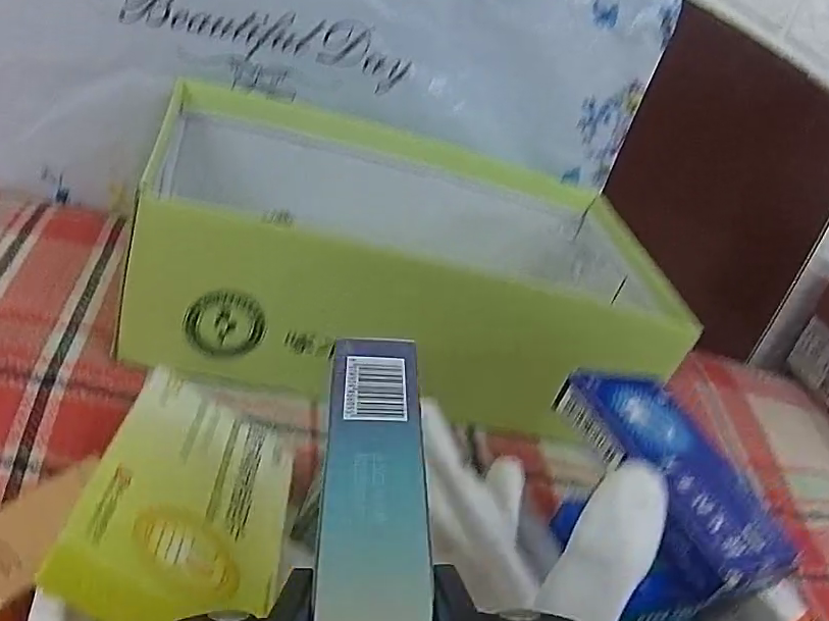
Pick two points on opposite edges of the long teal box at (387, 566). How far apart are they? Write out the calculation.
Actual size: about 1.9 cm
Edge pixels: (315, 566), (432, 566)
Size in pixels = 432 - 315 = 117 px
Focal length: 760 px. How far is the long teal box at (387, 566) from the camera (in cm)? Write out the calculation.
Distance = focal length * actual size / size in pixels = 760 * 1.9 / 117 = 12.3 cm
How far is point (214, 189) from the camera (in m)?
0.442
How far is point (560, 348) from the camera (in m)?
0.356
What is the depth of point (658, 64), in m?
0.436
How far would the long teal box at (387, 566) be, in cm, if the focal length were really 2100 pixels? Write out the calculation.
Distance = focal length * actual size / size in pixels = 2100 * 1.9 / 117 = 34.1 cm
